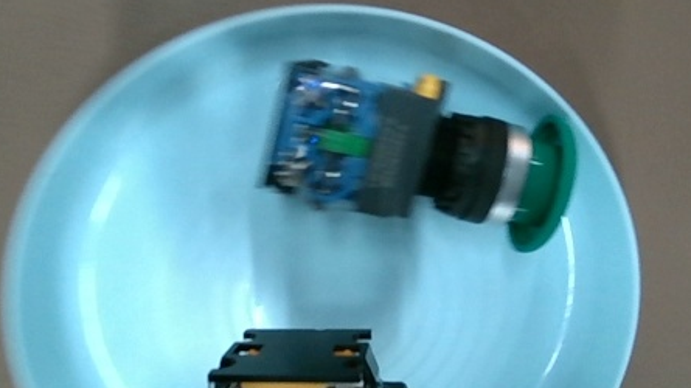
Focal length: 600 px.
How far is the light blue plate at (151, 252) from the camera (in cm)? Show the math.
True span ≈ 17.6 cm
Opposite edges: (7, 245), (633, 241)
Span in pixels = √((633 − 7)² + (245 − 241)²) = 626 px
Depth = focal length × true span ÷ span in pixels = 600 × 17.6 ÷ 626 = 16.9 cm
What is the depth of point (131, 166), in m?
0.18
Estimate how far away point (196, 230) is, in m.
0.18
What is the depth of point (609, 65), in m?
0.18
